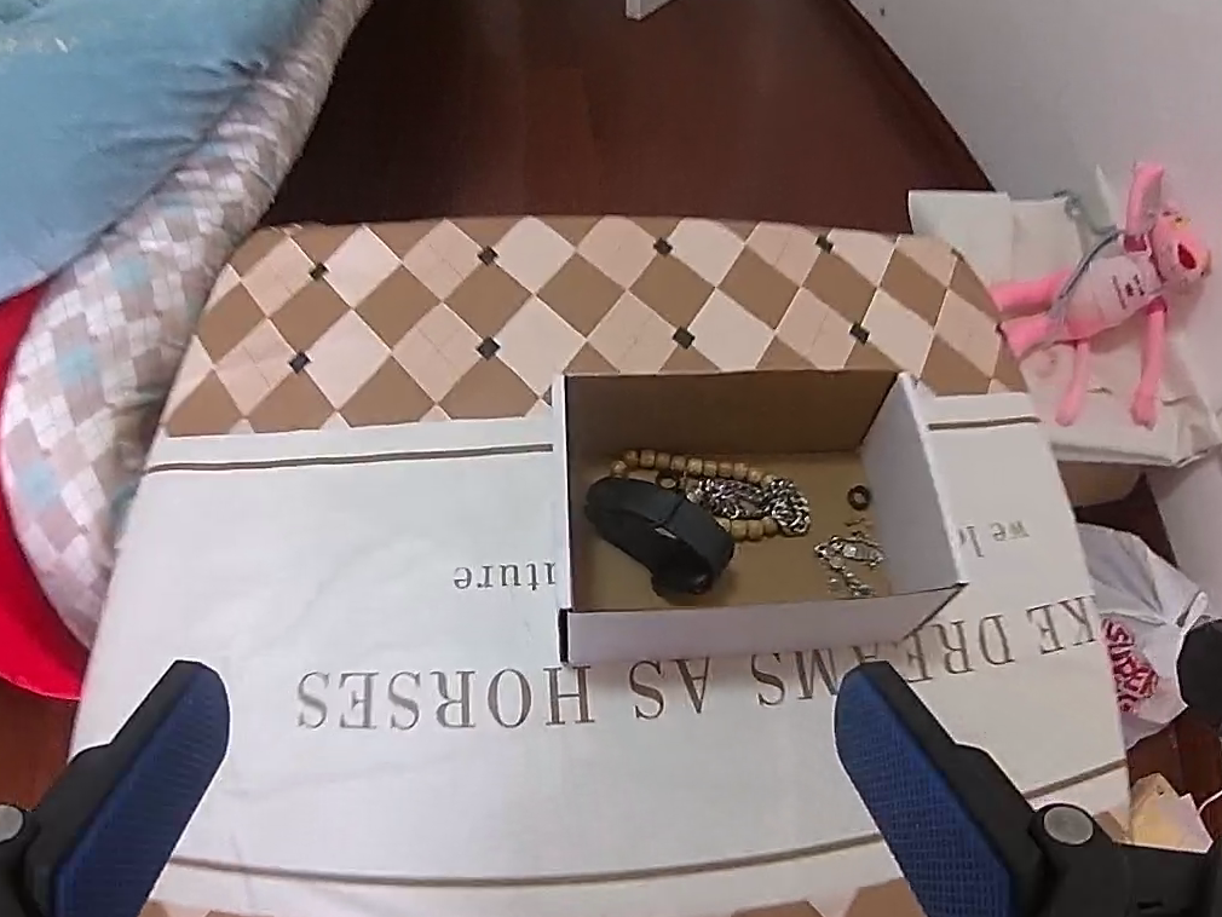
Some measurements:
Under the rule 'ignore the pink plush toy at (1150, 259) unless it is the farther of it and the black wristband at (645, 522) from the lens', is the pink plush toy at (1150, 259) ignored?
No
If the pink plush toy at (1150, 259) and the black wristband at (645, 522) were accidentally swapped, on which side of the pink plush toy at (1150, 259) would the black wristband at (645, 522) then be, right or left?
Right
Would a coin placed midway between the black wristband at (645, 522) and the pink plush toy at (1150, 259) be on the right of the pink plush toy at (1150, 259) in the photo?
No
